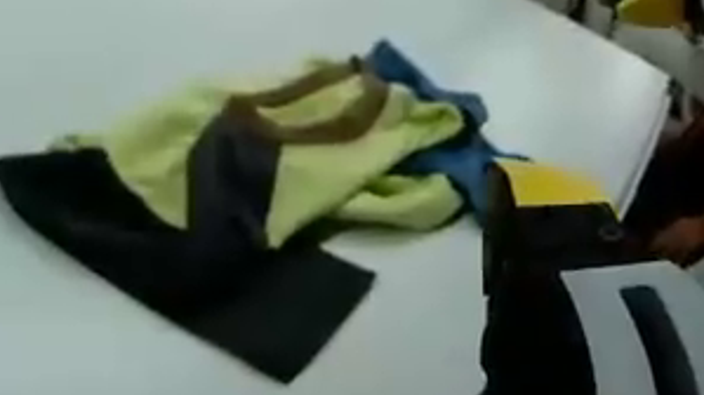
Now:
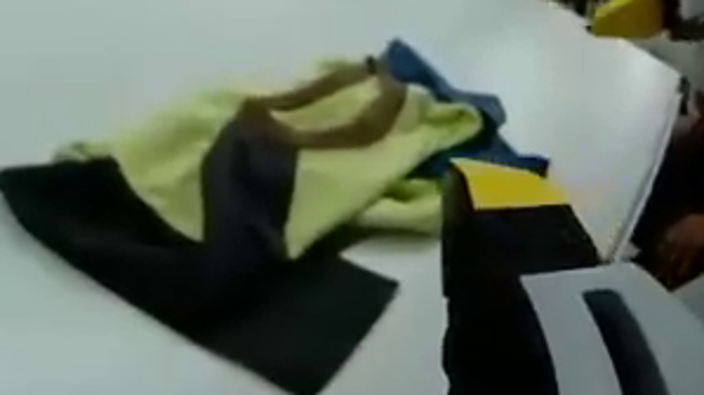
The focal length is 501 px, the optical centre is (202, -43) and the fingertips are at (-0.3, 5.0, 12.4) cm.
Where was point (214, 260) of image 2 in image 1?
[198, 248]
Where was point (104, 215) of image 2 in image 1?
[94, 204]
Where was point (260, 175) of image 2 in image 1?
[243, 168]
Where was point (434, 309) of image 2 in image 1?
[414, 300]
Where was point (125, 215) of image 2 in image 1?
[114, 204]
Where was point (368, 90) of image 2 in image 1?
[350, 89]
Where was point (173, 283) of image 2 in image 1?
[158, 270]
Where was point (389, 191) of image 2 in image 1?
[369, 186]
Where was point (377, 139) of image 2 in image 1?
[359, 136]
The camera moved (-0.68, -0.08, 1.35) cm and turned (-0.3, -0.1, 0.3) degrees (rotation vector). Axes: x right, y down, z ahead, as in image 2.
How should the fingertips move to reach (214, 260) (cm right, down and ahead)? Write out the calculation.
In image 1: (198, 248)
Lens distortion: too large to triangulate
Estimated depth ≈ 21.3 cm
Right of the camera ≈ 0.6 cm
Down from the camera ≈ 14.9 cm
Offset = (right, down, depth) - fingertips = (0.6, 14.9, 21.3) - (-0.3, 5.0, 12.4) = (0.9, 9.9, 8.9) cm
Between the fingers? no
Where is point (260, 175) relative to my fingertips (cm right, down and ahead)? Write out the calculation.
In image 1: (243, 168)
Lens distortion: too large to triangulate
Estimated depth ≈ 26.1 cm
Right of the camera ≈ 3.2 cm
Down from the camera ≈ 12.3 cm
Offset = (right, down, depth) - fingertips = (3.2, 12.3, 26.1) - (-0.3, 5.0, 12.4) = (3.5, 7.3, 13.7) cm
Between the fingers? no
